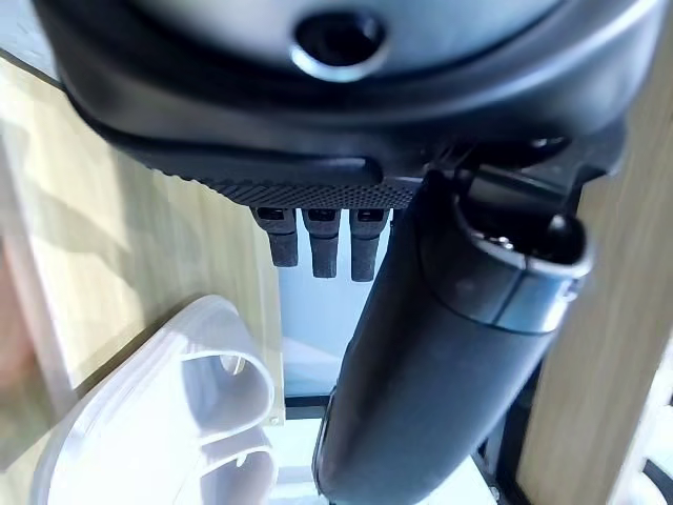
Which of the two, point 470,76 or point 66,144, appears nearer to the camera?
point 470,76

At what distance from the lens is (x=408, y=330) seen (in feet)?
0.198

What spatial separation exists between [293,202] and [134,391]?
15.2 centimetres

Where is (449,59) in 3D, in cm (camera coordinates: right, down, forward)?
(1.2, -2.7, 4.1)

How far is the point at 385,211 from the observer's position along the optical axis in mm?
138

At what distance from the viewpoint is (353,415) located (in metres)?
0.075

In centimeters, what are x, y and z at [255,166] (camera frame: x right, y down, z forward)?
(-1.8, -1.8, 5.7)

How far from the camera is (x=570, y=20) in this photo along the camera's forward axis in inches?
1.44

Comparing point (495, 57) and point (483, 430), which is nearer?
point (495, 57)

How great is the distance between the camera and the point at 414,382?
2.49 inches

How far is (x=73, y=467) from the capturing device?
141 millimetres

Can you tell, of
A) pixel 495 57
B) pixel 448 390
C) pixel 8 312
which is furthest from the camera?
pixel 8 312

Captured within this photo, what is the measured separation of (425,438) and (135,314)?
0.744ft

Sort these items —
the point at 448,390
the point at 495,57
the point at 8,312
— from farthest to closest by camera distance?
the point at 8,312 > the point at 448,390 > the point at 495,57

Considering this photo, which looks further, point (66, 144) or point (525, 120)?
point (66, 144)

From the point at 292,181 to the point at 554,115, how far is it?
1.73 inches

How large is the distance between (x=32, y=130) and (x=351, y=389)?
0.195 m

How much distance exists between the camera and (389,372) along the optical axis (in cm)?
6.6

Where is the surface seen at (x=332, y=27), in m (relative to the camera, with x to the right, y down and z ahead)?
(-0.002, -0.029, 0.039)

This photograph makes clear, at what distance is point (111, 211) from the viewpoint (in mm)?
199

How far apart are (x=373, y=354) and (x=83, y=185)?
7.95 inches

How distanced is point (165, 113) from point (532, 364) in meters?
0.076

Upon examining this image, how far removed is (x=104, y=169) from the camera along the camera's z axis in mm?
192
